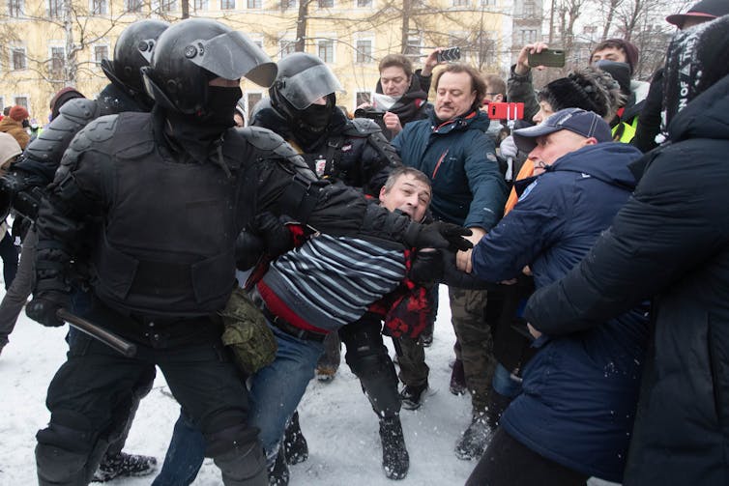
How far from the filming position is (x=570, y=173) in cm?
185

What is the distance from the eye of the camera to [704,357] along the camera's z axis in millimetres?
1291

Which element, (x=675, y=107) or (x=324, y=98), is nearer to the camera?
(x=675, y=107)

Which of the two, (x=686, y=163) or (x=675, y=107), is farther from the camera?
(x=675, y=107)

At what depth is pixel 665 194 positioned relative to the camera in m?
1.31

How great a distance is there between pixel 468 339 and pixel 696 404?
1.94 metres

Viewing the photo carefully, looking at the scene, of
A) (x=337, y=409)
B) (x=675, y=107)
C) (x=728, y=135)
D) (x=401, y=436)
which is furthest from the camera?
(x=337, y=409)

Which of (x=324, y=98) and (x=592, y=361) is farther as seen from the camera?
(x=324, y=98)

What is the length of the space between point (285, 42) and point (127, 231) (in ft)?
51.8

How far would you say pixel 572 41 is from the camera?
614 inches

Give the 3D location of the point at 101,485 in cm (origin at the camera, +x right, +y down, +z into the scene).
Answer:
(-123, 113, 261)

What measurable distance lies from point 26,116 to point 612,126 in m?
8.94

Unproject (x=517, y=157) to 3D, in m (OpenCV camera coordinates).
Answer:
(0.87, -0.49, 3.18)

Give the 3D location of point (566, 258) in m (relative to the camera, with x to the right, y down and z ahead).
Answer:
(0.66, 0.05, 1.84)

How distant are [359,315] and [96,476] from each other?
4.75ft

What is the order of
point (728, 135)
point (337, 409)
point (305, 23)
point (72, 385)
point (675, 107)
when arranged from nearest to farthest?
point (728, 135) < point (675, 107) < point (72, 385) < point (337, 409) < point (305, 23)

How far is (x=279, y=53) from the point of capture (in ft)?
60.3

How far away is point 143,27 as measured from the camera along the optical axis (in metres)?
2.55

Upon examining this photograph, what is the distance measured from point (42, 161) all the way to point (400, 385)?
101 inches

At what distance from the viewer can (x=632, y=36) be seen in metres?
12.8

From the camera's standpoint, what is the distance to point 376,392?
2777 mm

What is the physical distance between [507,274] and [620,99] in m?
1.20

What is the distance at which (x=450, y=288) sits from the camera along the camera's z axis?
11.1 feet
